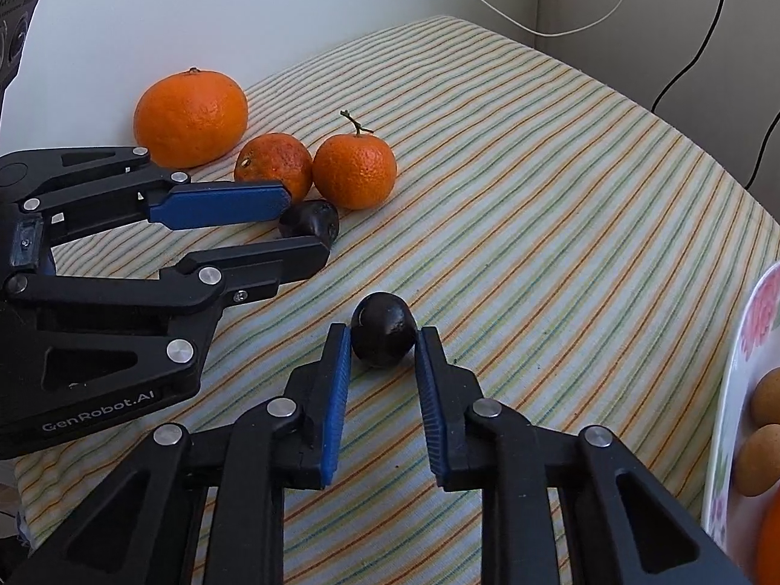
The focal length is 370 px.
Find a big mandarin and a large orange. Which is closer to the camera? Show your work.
Big mandarin: pixel (354, 167), depth ≈ 15.0 cm
Large orange: pixel (193, 116), depth ≈ 17.6 cm
Comparison: 15.0 < 17.6
Answer: big mandarin
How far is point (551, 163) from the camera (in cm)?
17.0
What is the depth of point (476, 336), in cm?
12.8
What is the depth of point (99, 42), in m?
0.167
